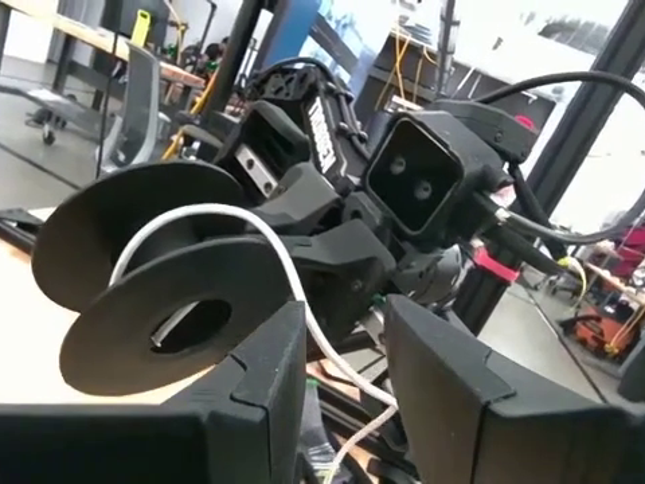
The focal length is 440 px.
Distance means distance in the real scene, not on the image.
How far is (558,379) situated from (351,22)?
10.091 ft

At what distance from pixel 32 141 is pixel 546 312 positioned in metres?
5.17

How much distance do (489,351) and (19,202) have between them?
109.87 inches

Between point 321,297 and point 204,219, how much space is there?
0.07m

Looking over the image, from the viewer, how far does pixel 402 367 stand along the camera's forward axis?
0.09m

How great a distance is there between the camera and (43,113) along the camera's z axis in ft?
11.51

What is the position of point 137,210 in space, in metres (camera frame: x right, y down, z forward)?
(-0.054, -0.009, 0.125)

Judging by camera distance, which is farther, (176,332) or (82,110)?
(82,110)

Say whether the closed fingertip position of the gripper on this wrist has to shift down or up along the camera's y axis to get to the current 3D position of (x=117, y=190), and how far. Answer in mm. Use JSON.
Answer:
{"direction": "up", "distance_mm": 34}

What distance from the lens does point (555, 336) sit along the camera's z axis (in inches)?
166.53

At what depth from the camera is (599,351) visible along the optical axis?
161.62 inches

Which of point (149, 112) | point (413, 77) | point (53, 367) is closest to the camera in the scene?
point (53, 367)

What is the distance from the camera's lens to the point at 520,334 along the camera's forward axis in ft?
12.57

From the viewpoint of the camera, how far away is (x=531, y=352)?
137.60 inches

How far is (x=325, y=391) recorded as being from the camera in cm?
65.0

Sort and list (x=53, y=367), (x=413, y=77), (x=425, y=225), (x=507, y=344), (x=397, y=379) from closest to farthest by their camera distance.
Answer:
1. (x=397, y=379)
2. (x=425, y=225)
3. (x=53, y=367)
4. (x=507, y=344)
5. (x=413, y=77)

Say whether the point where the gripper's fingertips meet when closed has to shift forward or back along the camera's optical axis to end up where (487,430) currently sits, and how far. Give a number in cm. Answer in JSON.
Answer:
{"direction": "back", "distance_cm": 4.9}

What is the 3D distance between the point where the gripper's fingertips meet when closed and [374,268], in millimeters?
88

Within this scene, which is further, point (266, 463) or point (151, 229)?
point (151, 229)

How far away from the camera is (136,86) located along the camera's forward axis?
205.4cm

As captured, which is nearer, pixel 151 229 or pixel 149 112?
pixel 151 229

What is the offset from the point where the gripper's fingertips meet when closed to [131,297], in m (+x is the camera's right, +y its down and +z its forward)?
(-0.057, -0.005, 0.006)

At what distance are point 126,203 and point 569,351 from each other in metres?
4.54

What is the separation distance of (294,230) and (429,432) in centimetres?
12.8

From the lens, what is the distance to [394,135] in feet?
0.70

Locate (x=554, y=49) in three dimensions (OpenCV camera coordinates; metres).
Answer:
(2.088, -1.742, 4.006)

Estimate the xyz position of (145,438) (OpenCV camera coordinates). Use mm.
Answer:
(-14, 15, 33)
